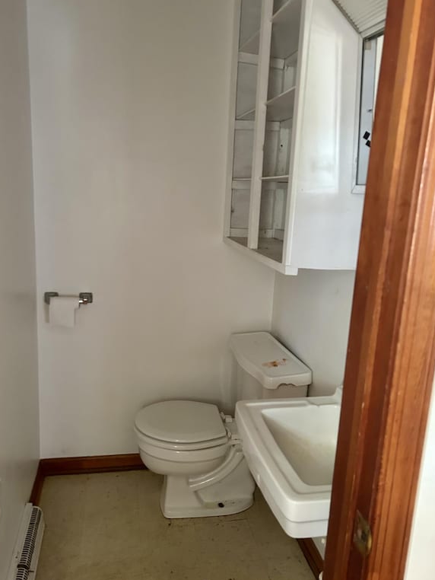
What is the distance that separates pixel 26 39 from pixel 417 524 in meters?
2.19

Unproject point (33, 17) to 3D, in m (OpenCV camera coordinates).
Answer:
(-0.75, -1.11, 2.06)

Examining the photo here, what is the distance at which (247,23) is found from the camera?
2176 mm

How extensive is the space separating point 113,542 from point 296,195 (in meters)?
1.57

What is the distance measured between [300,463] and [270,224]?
110 centimetres

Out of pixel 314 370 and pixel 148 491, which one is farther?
pixel 148 491

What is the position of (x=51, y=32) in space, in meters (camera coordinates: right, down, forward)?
(-0.69, -1.06, 2.08)

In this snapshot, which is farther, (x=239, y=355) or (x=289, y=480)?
(x=239, y=355)

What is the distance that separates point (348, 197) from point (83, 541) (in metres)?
1.69

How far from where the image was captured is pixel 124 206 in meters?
2.29

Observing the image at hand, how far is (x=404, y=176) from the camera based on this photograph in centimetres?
59

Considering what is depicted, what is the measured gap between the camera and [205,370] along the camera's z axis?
8.34 ft

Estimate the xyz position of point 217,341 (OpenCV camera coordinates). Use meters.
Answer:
(0.00, 0.26, 2.53)

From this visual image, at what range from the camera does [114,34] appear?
84.0 inches

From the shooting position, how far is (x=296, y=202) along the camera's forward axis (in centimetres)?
151

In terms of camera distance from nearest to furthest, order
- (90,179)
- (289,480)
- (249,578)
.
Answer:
1. (289,480)
2. (249,578)
3. (90,179)

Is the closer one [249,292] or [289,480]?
[289,480]

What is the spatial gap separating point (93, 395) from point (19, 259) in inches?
33.1

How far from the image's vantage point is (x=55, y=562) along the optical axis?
6.30 ft

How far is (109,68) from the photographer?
2158mm

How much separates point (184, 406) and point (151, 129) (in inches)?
50.3

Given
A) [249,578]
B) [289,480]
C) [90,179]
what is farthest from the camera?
[90,179]

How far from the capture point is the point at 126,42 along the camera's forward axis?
84.6 inches
